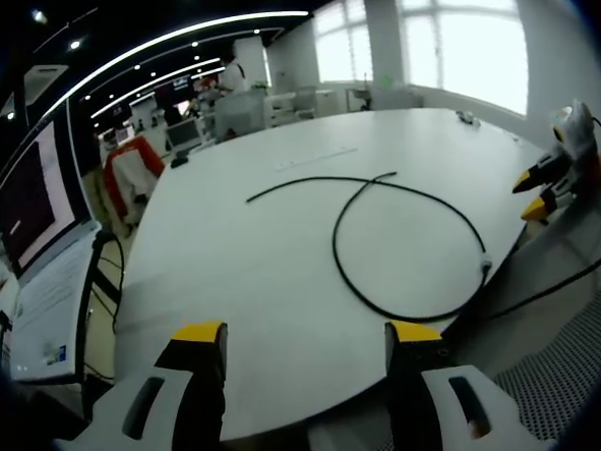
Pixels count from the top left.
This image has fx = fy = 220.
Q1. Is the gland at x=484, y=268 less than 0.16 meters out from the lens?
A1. No

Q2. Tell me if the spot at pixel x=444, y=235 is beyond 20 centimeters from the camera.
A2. Yes

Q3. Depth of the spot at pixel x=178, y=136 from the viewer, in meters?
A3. ~2.13 meters

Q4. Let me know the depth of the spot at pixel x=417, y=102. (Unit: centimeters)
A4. ~205 centimeters

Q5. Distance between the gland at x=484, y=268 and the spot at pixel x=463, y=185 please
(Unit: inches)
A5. ~11 inches

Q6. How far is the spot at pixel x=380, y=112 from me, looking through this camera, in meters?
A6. ~1.22 meters

